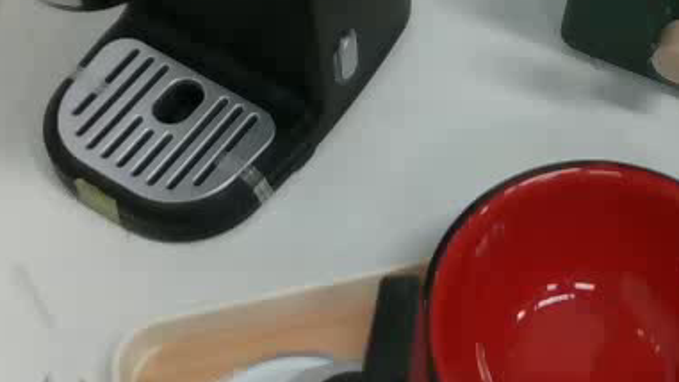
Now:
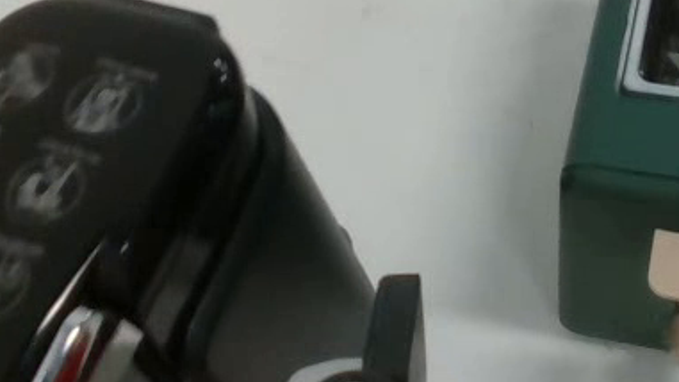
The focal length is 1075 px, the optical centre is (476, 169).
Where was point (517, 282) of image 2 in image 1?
[527, 1]
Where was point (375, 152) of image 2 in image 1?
out of view
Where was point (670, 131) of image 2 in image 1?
out of view
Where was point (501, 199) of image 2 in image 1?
out of view
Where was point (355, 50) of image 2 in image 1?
out of view
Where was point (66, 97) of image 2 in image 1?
out of view
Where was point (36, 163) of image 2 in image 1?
out of view
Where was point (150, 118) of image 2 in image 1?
out of view
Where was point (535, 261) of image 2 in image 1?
out of view
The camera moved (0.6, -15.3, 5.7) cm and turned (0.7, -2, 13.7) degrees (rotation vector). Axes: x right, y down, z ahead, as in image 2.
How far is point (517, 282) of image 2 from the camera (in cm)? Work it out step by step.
In image 1: (527, 1)
Lens distortion: small
Without the rotation = (527, 1) rotated by (-0.7, 2, -13.7) degrees = (524, 2)
Parallax in y = 2 - 282 = -280 px
Pixels from centre = 2 - 169 = -167 px
Depth = (focal length · move down - pixels from centre · move ahead) / parallax = (1075 · (-15.3) - (-167) · 5.7) / (-280) = (-16447.5 - (-951.9)) / (-280) = -15495.6 / (-280) = 55.3 cm
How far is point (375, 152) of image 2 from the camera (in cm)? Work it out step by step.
In image 1: out of view, so can't triangulate
Depth by eye ≈ 60.4 cm
